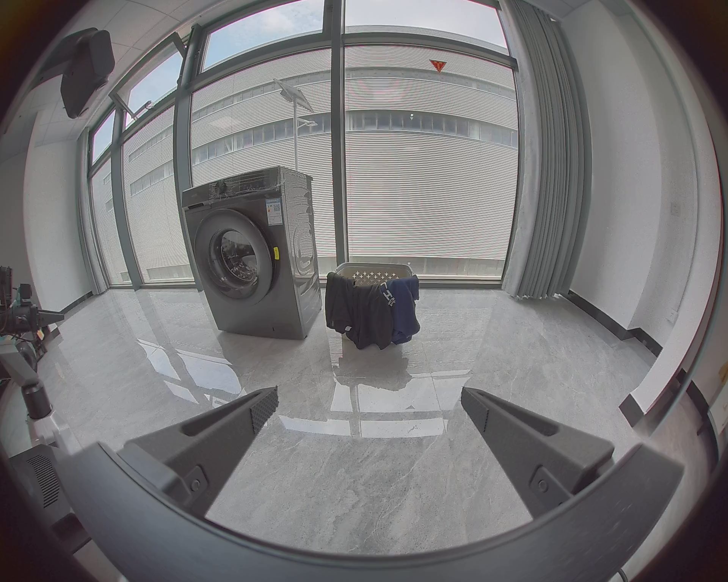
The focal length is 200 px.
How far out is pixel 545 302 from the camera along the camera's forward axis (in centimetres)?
131.0

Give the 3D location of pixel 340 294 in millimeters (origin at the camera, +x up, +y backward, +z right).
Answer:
(-15, -853, -102)

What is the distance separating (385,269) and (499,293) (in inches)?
44.63

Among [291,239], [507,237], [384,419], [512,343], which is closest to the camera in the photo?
[384,419]

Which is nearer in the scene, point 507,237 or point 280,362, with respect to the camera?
point 280,362

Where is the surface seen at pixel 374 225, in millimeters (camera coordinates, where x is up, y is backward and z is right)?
(512, -1507, 80)

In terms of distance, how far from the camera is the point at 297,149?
123.7cm

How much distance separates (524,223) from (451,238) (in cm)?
58.6

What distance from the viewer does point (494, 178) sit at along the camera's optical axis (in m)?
1.279

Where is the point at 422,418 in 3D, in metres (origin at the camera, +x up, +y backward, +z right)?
(-0.448, -0.606, 0.206)

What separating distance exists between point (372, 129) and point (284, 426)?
1.790 meters

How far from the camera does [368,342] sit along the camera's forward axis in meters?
0.930

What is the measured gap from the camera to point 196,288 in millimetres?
1721

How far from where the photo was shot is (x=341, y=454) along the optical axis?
497 mm

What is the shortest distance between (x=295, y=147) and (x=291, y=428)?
1699mm

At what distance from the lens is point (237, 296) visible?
0.915m

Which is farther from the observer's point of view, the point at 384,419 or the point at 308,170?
the point at 308,170

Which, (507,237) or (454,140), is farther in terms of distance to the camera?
(507,237)

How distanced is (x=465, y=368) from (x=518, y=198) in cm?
148.3

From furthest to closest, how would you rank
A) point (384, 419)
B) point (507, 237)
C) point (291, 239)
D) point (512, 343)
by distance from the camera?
1. point (507, 237)
2. point (512, 343)
3. point (291, 239)
4. point (384, 419)

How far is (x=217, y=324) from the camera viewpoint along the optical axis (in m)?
1.023

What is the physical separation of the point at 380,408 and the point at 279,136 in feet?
6.019

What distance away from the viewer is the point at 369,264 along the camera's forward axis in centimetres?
106.9
